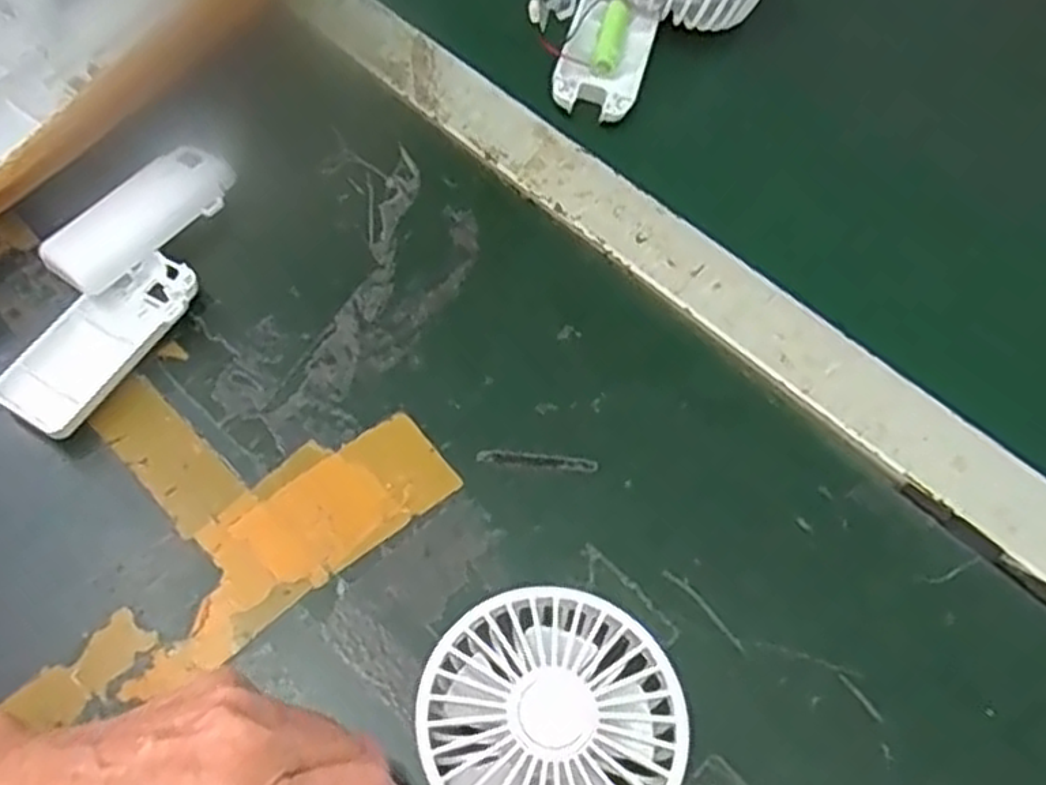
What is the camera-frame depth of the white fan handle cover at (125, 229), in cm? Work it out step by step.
Opposite edges: (55, 274), (222, 158)
Physical size across the view: about 9.8 cm
Apparent size = sqrt((222 - 55)^2 + (274 - 158)^2) = 203 px
Focal length: about 890 px
Distance from the camera = focal length * physical size / apparent size = 890 * 9.8 / 203 = 43.0 cm
